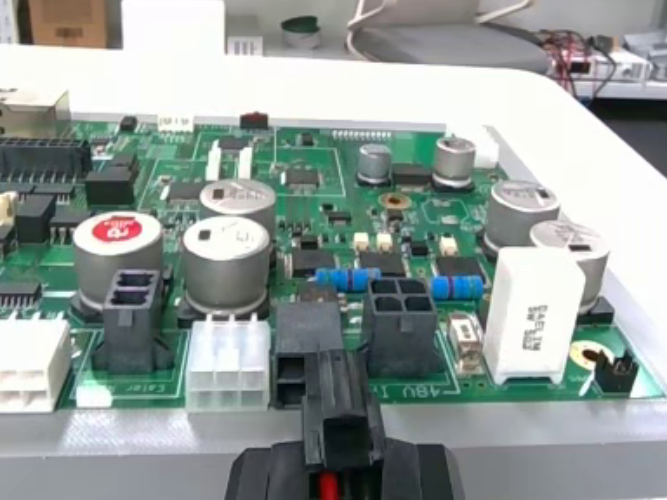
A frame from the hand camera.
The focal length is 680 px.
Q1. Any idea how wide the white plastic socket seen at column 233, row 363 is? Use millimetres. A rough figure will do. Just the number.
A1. 14

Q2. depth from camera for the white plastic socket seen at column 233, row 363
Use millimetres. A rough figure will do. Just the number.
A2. 117

